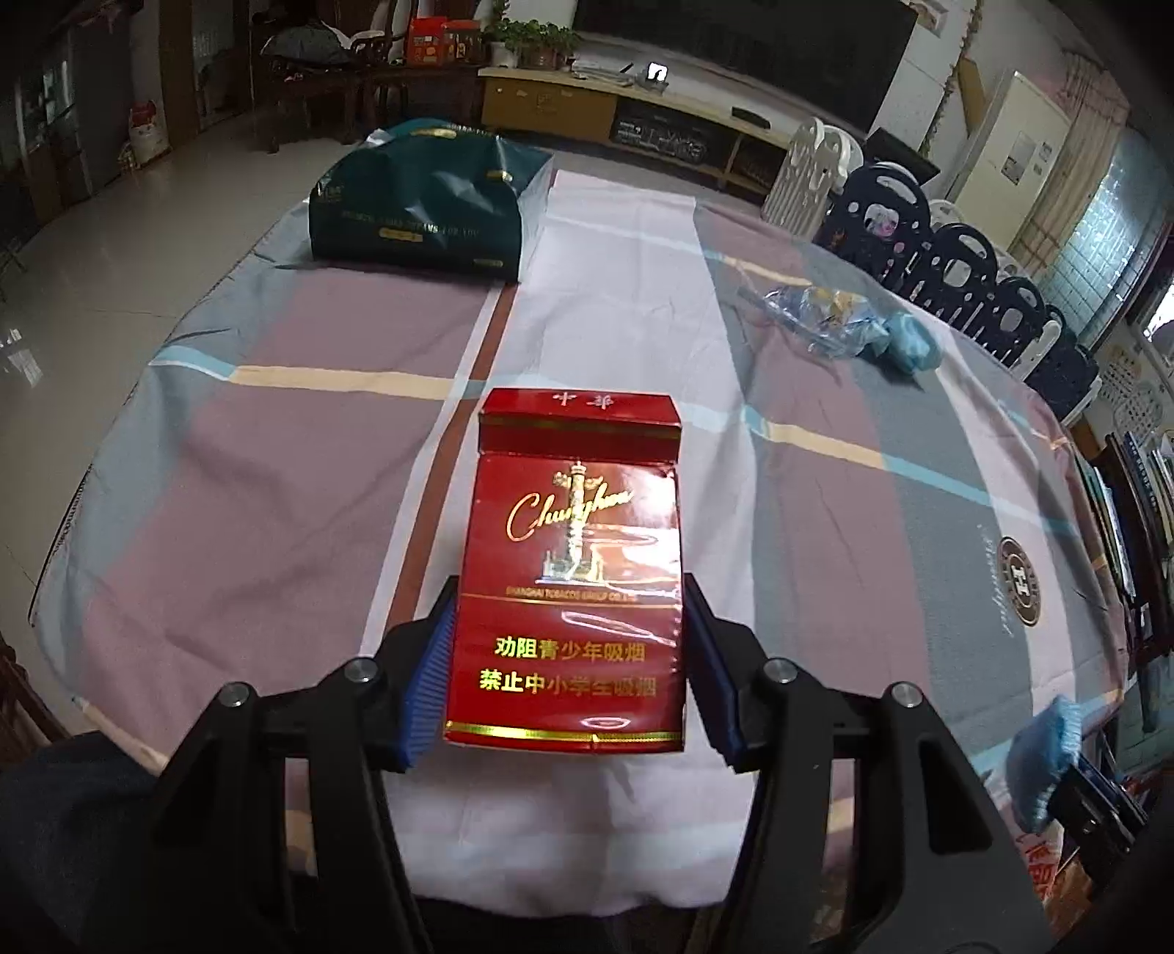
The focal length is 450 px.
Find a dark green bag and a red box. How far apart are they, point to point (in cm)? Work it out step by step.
Dark green bag: pixel (434, 194), depth: about 23.2 cm
Red box: pixel (569, 601), depth: about 10.4 cm
Gap in the image plane: about 21.9 cm
Depth gap = 23.2 - 10.4 = 12.8 cm
Distance = sqrt(gap in the image plane^2 + depth gap^2) = sqrt(21.9^2 + 12.8^2) = 25.4 cm
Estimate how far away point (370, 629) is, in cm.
14.8
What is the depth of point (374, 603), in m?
0.153
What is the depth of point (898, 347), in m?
0.294
